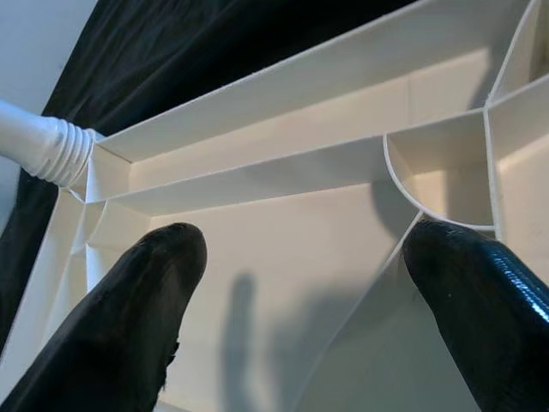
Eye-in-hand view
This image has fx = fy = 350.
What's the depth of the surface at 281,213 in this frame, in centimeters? It's roughly 17.5 cm from the lens.
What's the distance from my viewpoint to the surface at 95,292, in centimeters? Looks like 6.6 cm.
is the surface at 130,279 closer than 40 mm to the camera nope
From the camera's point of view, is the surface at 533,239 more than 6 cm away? yep
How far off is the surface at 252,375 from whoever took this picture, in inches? Roughly 6.3 in from the viewpoint.
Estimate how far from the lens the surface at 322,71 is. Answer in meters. I'd say 0.172 m.
